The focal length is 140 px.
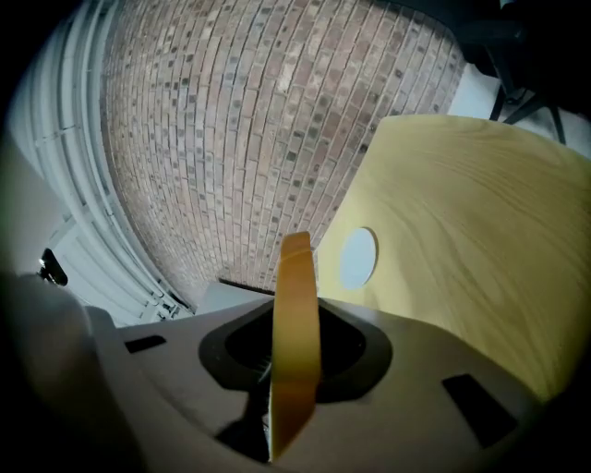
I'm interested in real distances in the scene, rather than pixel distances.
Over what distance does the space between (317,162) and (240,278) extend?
1344 mm

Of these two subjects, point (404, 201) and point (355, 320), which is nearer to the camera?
point (355, 320)

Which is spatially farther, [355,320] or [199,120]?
[199,120]

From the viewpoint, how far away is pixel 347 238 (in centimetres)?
40.9

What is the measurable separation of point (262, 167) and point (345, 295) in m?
0.65

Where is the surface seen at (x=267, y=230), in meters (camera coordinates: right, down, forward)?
(-0.192, -0.022, 0.921)

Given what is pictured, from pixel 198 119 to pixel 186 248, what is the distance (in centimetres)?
112.2

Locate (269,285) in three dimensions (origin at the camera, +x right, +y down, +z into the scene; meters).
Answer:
(-0.292, 0.558, 1.454)

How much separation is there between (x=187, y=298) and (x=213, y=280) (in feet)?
5.62

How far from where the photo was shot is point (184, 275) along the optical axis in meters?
1.58

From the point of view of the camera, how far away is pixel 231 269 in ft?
4.28

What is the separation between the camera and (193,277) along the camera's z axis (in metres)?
1.57

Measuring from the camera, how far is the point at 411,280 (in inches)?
7.05

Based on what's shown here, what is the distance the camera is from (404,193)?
231mm

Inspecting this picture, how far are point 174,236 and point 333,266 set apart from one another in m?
1.38

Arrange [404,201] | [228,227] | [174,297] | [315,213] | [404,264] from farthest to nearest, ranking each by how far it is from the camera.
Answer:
[174,297] > [228,227] > [315,213] > [404,201] > [404,264]

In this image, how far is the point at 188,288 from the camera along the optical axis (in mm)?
1903

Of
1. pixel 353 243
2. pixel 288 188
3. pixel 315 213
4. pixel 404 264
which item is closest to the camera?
pixel 404 264

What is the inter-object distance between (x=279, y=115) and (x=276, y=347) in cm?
70.7

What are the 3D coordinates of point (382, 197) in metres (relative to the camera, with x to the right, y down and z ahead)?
(0.209, -0.088, 0.299)

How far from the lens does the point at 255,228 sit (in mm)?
919

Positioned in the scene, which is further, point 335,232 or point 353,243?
point 335,232

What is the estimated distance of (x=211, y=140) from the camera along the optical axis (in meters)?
0.55
